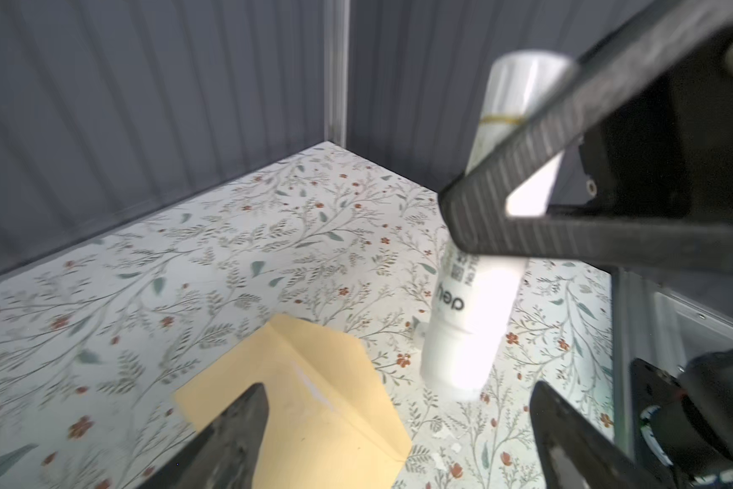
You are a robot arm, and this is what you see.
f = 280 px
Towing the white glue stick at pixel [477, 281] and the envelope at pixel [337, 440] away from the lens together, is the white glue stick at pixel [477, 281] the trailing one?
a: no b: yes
b: yes
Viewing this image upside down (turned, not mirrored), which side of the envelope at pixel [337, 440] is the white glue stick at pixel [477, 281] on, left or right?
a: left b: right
a: left
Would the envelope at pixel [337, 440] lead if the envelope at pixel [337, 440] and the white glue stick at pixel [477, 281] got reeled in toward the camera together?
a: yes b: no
b: no
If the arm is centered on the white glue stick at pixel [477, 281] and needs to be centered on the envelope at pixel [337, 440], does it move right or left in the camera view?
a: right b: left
b: left
